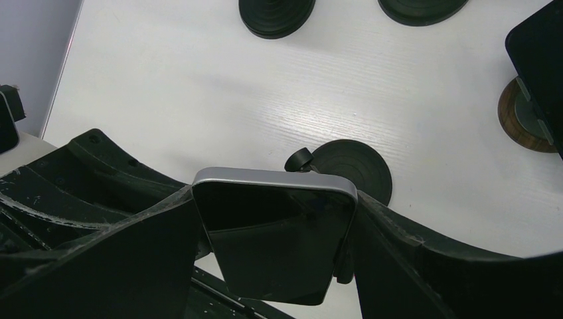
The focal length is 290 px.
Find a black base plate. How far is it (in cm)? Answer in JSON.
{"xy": [346, 159], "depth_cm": 35.4}
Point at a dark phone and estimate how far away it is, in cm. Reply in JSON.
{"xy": [534, 39], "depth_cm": 24.6}
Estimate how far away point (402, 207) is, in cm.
34.2
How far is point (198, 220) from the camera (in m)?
0.131
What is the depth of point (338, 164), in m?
0.355
